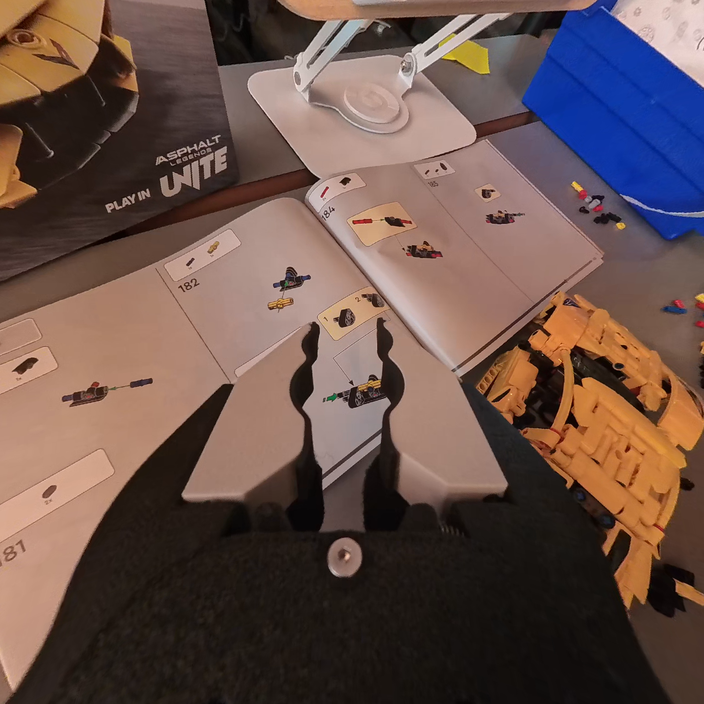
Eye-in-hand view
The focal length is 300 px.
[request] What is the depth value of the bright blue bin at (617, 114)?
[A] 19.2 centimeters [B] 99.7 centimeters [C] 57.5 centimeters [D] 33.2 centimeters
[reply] D
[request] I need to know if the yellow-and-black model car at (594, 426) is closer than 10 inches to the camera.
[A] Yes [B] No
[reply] A
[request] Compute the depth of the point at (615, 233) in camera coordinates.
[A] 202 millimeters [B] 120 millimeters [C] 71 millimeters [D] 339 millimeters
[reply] D
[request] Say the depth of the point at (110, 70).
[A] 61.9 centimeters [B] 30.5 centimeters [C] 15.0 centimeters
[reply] C
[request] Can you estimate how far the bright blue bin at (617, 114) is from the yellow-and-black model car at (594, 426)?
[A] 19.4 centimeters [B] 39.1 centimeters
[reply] B
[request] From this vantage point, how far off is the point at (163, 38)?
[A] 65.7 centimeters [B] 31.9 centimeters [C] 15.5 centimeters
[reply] C
